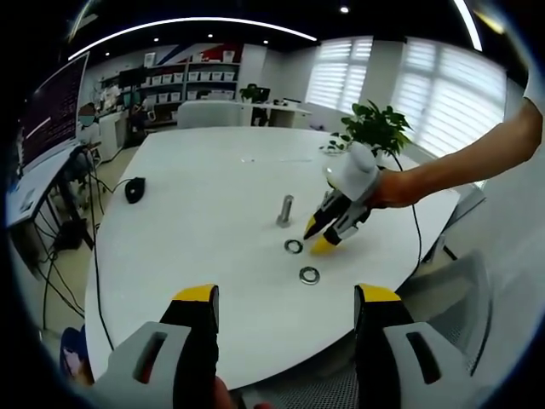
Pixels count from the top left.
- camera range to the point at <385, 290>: 3.4 in
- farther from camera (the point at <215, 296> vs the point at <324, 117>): the point at <324, 117>
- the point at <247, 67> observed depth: 136.0 in
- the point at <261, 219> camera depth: 15.1 in
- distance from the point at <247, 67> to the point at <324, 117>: 94.7 in
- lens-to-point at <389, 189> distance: 9.5 in
